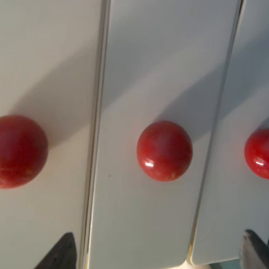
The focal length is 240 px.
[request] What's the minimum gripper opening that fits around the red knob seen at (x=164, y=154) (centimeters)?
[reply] About 3.1 cm
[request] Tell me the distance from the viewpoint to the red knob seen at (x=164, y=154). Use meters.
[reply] About 0.125 m
